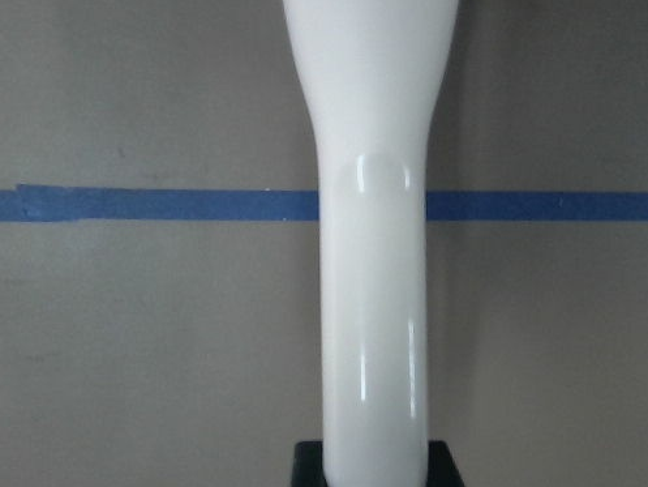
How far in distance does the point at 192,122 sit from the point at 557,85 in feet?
0.368

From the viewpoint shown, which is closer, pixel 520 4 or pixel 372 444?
pixel 372 444

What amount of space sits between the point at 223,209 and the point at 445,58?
0.278ft

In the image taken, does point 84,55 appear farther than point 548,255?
No

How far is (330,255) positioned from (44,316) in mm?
111

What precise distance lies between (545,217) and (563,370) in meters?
0.059

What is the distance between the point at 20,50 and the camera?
0.171 m

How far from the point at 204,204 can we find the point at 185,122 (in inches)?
1.00

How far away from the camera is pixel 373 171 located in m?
0.130

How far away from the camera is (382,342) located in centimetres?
13.0

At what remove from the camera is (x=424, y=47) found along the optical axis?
13.1cm

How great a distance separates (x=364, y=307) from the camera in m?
0.131

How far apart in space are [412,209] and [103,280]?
11.0 centimetres

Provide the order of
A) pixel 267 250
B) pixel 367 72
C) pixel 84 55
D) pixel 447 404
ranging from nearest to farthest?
pixel 367 72
pixel 84 55
pixel 267 250
pixel 447 404

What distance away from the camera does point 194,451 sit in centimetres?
21.4

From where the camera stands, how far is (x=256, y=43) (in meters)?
0.176

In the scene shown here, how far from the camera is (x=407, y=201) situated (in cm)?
13.1

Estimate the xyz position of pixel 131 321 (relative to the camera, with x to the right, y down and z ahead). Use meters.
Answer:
(-0.063, 0.026, 0.198)

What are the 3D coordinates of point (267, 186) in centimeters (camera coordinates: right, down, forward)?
(-1.7, -1.8, 18.8)

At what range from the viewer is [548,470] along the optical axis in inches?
8.99

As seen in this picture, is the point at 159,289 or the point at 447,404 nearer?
the point at 159,289

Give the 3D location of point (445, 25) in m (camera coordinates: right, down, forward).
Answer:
(0.027, -0.048, 0.134)

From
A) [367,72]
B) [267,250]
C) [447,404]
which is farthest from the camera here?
[447,404]
